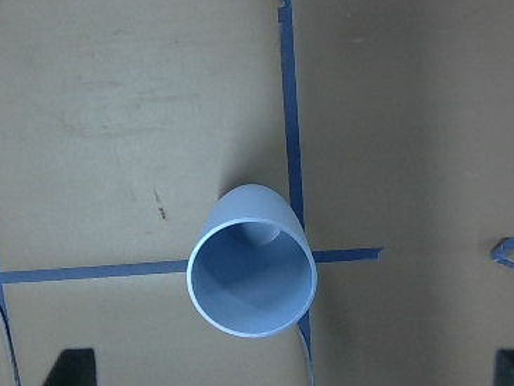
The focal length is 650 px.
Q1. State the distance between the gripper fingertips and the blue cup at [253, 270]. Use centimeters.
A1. Approx. 31.6 cm.

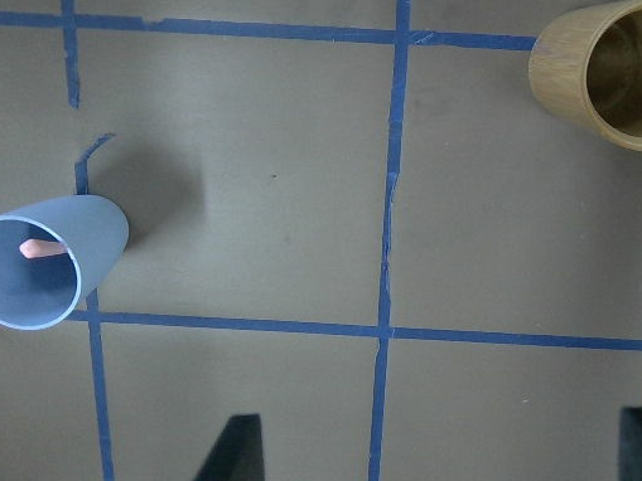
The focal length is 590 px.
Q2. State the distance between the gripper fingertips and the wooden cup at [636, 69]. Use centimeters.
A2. Approx. 34.2 cm.

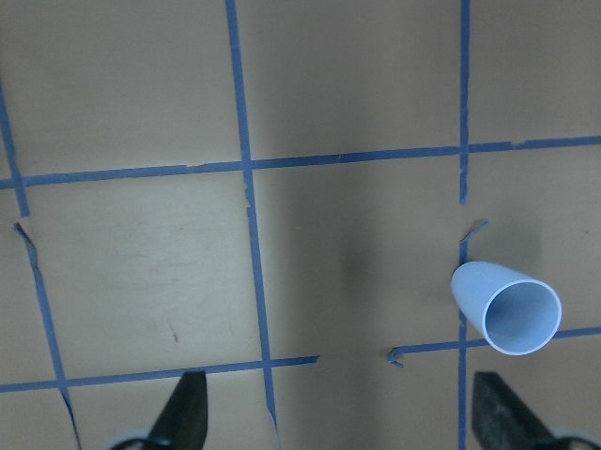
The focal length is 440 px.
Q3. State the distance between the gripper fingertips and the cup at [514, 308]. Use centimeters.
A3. Approx. 38.8 cm.

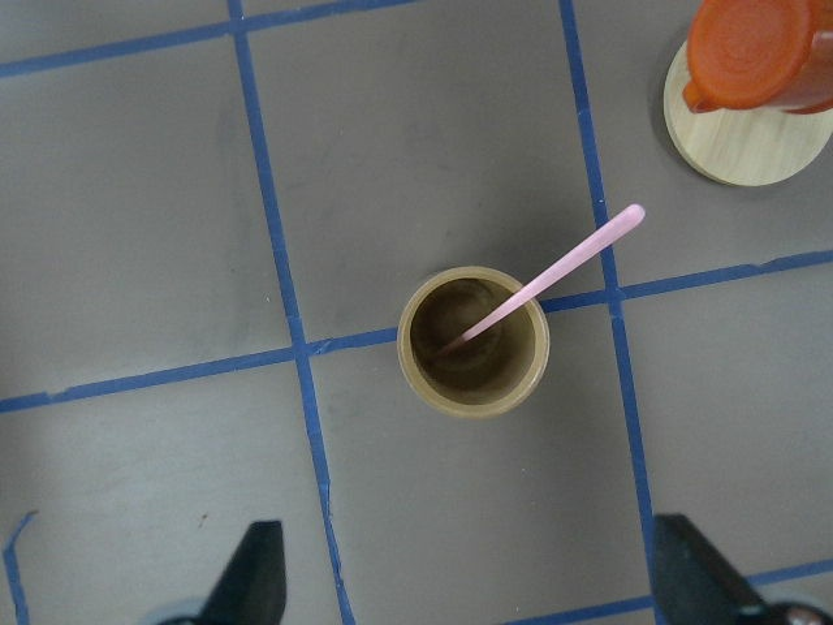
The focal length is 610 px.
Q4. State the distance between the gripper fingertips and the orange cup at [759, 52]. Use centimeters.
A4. Approx. 27.1 cm.

